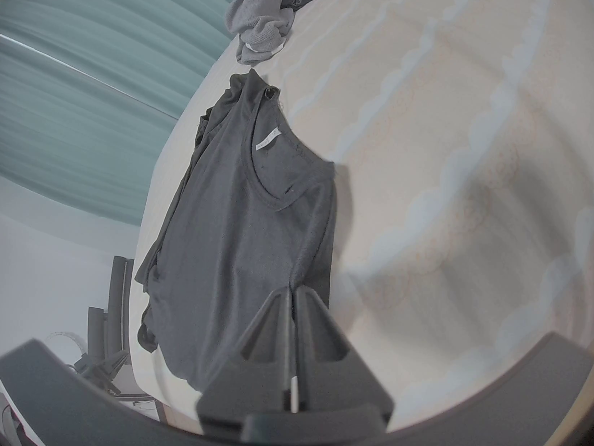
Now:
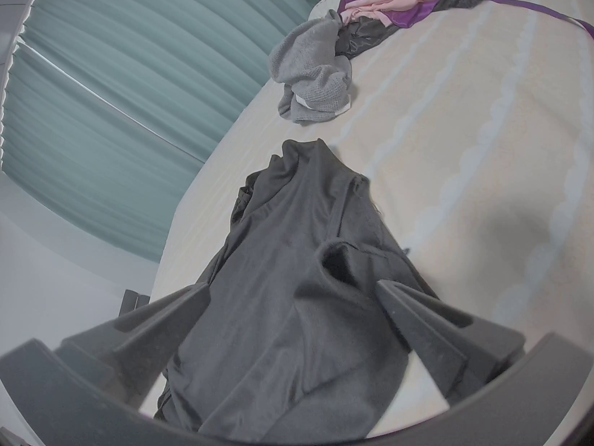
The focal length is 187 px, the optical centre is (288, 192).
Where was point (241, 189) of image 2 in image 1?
[202, 117]
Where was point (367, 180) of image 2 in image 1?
[277, 89]
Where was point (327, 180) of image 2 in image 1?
[252, 94]
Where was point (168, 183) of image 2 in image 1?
[144, 144]
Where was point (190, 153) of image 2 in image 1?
[162, 111]
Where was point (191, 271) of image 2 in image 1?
[168, 201]
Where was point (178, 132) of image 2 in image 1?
[150, 91]
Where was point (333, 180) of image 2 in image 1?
[257, 94]
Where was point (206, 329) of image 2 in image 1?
[177, 231]
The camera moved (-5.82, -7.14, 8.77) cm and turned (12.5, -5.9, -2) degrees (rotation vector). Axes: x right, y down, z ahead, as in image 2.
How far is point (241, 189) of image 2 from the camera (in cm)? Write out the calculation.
In image 1: (202, 117)
Lens distortion: too large to triangulate
Depth ≈ 29.1 cm
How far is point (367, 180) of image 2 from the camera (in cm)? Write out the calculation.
In image 1: (277, 89)
Lens distortion: too large to triangulate
Depth ≈ 16.5 cm
